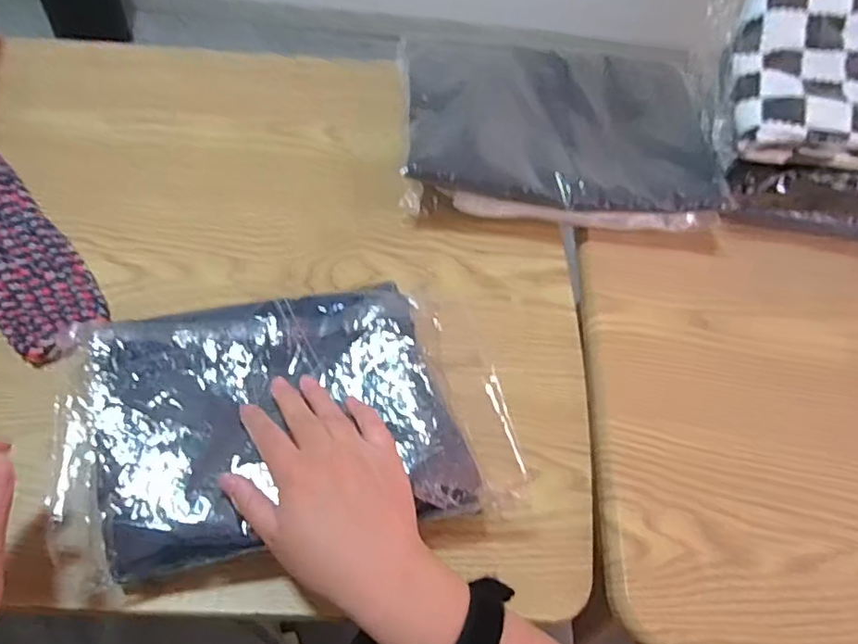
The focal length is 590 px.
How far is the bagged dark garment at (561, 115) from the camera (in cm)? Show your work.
Edge pixels: (408, 115), (713, 146)
Physical span ~ 27.8 cm
Apparent span = sqrt((713 - 408)**2 + (146 - 115)**2) = 307 px
Depth = focal length * physical span / apparent span = 590 * 27.8 / 307 = 53.4 cm
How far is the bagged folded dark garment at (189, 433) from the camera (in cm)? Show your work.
Edge pixels: (46, 501), (452, 403)
Physical span ~ 28.7 cm
Apparent span = sqrt((452 - 46)**2 + (501 - 403)**2) = 418 px
Depth = focal length * physical span / apparent span = 590 * 28.7 / 418 = 40.5 cm
